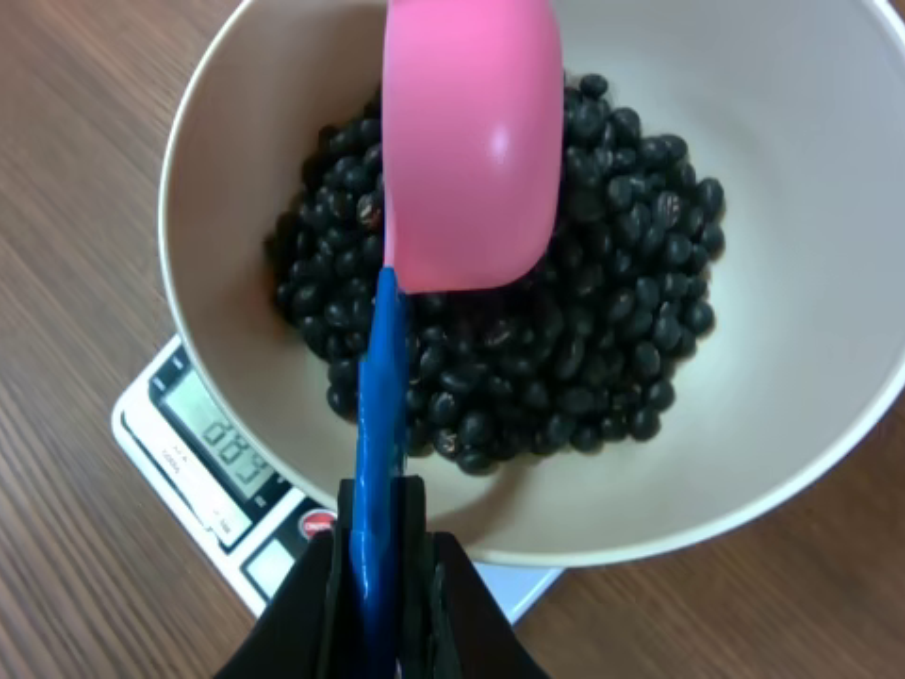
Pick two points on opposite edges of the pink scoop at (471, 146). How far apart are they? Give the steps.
Real span ≈ 3.6 cm
Endpoints: (383, 146), (560, 146)
Apparent span = 560 − 383 = 177 px
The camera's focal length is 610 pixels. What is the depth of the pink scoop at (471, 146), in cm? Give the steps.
Distance = focal length × real span / apparent span = 610 × 3.6 / 177 = 12.4 cm
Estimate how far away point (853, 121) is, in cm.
14.3
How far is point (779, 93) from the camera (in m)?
0.161
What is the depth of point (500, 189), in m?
0.120
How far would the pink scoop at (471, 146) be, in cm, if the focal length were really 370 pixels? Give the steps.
Distance = focal length × real span / apparent span = 370 × 3.6 / 177 = 7.5 cm
